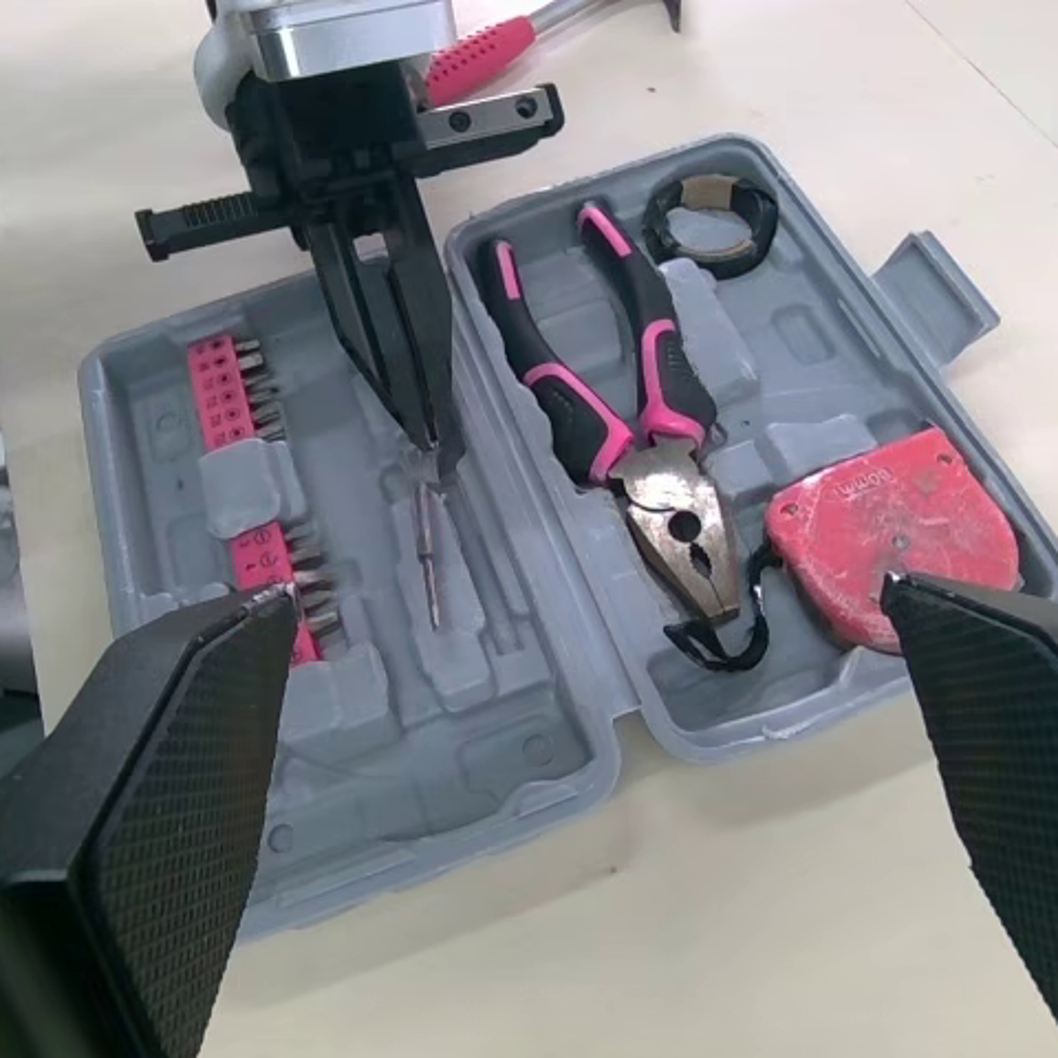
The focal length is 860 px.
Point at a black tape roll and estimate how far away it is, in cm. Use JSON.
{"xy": [713, 192], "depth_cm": 29.8}
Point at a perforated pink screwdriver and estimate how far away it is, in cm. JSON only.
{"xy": [477, 56], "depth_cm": 34.5}
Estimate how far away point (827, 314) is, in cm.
27.0
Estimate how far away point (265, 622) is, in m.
0.092
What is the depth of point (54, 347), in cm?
30.7
